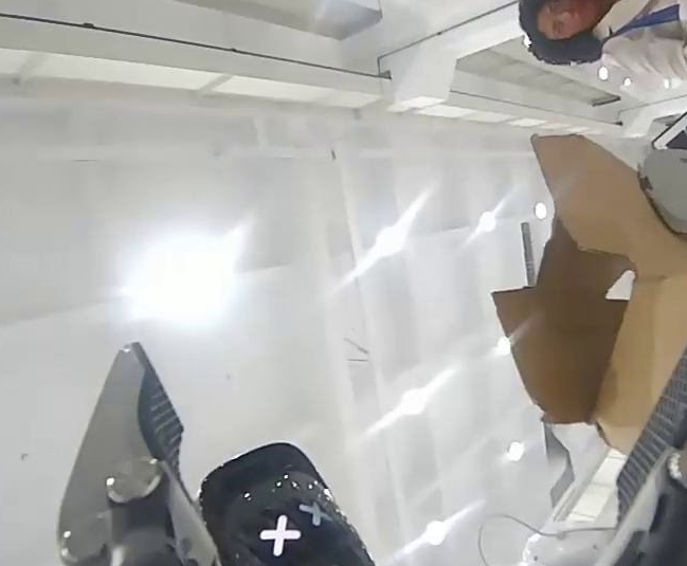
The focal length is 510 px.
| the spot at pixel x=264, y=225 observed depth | 4.66 m |
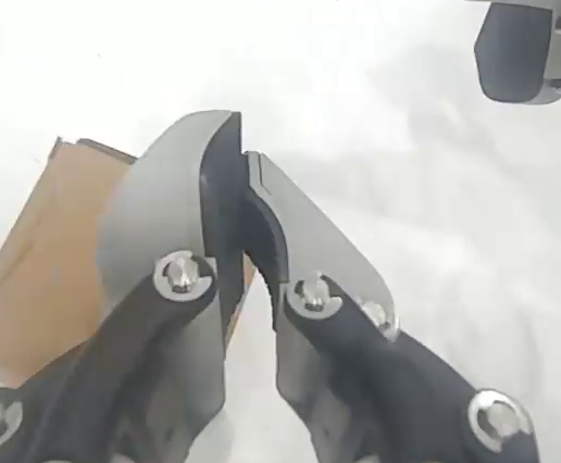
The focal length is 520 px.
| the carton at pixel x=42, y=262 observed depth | 0.18 m |
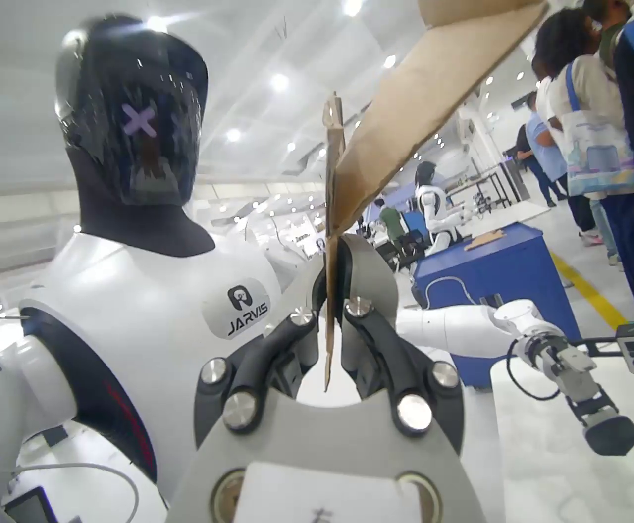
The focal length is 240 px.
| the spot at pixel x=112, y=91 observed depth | 0.22 m |
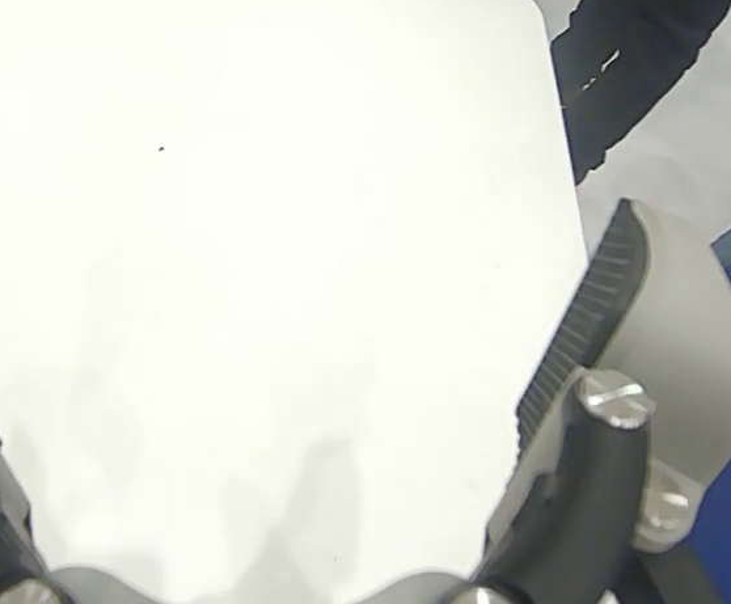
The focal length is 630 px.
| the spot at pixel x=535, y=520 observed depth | 0.08 m |
